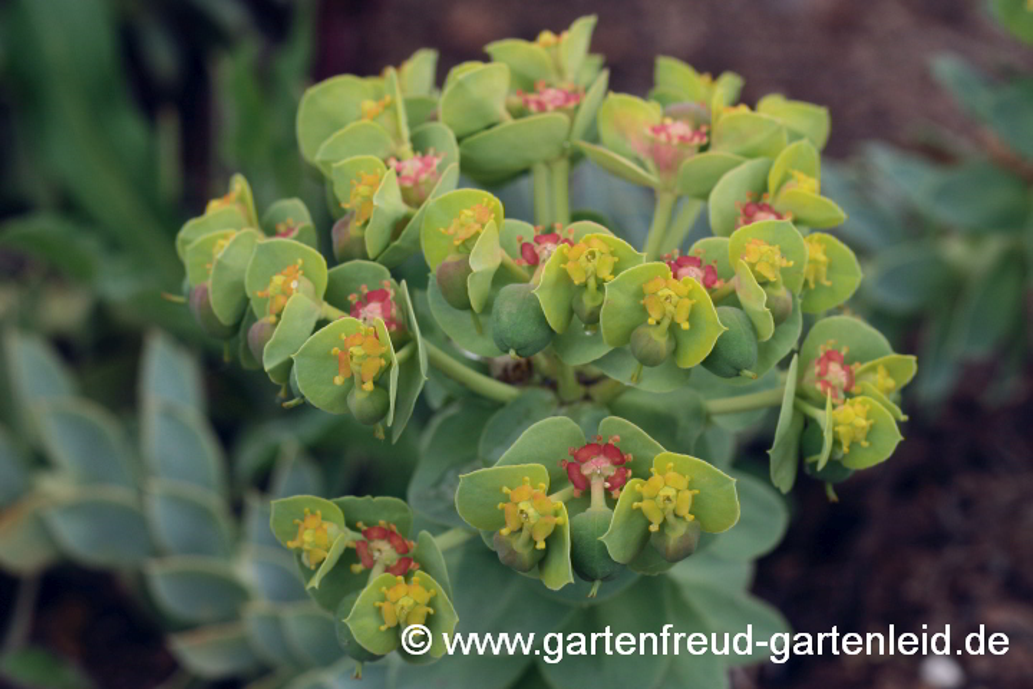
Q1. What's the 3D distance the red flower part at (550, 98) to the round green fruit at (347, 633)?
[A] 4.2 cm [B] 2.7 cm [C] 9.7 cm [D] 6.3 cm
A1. [D]

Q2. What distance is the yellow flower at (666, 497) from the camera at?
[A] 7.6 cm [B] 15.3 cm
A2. [B]

